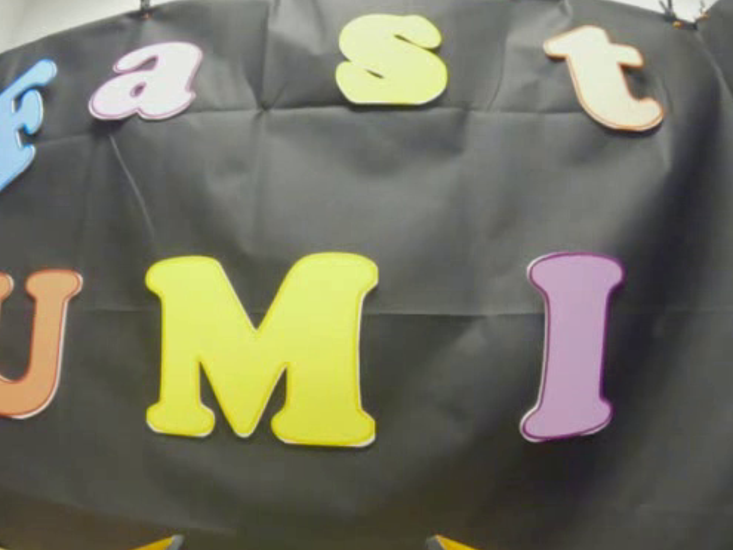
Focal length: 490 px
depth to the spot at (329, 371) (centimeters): 66.3
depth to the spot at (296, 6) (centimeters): 87.7
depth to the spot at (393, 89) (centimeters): 81.7
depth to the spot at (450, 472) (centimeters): 63.1
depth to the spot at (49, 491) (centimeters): 59.2
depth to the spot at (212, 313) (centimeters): 68.9
